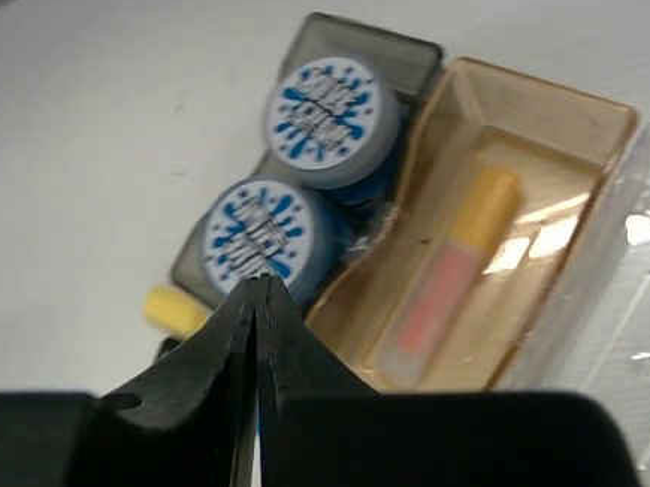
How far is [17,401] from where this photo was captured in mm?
33

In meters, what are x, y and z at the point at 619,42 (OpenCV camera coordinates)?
(0.147, -0.101, 0.301)

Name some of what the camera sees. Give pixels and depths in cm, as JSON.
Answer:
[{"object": "dark grey tray", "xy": [405, 53], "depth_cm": 27.0}, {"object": "tan tray", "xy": [547, 105], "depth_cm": 25.9}, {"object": "pale orange marker", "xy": [450, 277], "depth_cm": 28.8}]

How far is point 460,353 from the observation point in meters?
0.293

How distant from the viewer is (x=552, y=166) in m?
0.299

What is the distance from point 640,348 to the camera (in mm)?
266

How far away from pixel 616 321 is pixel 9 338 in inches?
15.41

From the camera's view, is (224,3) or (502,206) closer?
(502,206)

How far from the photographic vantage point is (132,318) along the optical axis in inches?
14.93

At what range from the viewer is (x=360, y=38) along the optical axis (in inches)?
11.11

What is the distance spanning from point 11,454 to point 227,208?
0.255m

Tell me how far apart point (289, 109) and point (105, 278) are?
198 millimetres

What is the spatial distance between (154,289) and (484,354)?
0.650ft

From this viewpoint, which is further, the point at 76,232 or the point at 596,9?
the point at 76,232

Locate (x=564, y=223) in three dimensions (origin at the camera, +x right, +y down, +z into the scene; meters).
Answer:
(0.114, -0.010, 0.290)

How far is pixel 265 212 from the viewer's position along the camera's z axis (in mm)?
273

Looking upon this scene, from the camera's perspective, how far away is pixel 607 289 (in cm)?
27.7

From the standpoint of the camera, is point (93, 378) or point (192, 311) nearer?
point (192, 311)
